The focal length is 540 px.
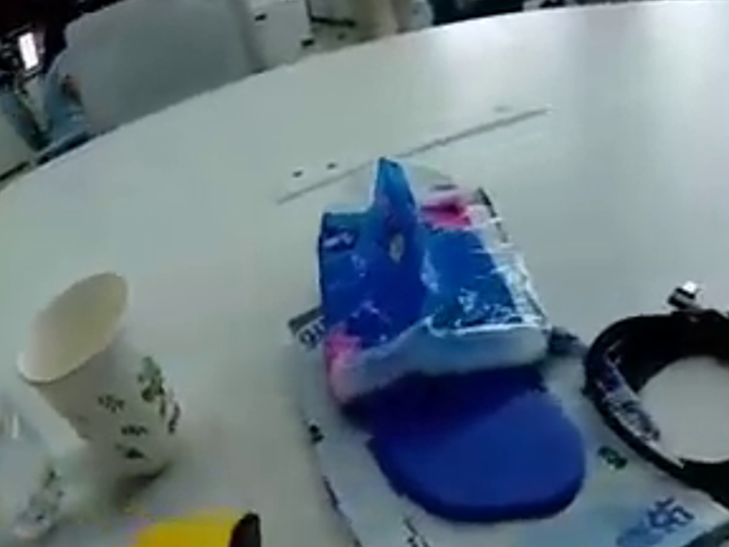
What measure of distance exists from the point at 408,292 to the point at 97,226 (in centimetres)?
43.1

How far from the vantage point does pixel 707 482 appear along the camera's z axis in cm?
16.3

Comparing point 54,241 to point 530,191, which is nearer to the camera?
point 530,191

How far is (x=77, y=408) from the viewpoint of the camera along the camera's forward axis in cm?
20.7

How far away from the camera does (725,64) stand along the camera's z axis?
0.61 meters

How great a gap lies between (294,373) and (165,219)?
28.5 centimetres

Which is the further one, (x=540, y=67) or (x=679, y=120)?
(x=540, y=67)

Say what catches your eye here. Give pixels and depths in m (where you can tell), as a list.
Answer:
- white table (694, 125): 0.446 m
- flat blue-and-white packet (522, 517): 0.178 m
- coiled black cable (699, 398)
- paper cup (107, 408): 0.214 m
- thin flat strip (477, 130): 0.512 m

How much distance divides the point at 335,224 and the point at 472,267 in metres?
0.09

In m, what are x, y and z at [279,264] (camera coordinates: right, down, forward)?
(-0.061, -0.006, 0.380)

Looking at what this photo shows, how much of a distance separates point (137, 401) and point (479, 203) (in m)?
0.22

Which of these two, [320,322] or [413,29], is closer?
[320,322]

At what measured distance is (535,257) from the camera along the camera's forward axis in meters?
0.32

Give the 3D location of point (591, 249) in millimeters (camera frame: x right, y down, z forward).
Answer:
(142, -16, 316)

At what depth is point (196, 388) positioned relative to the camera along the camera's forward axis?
29.3 cm

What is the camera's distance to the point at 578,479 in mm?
181

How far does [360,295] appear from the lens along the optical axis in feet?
0.90

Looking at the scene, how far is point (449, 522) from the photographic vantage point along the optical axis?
18.5 centimetres
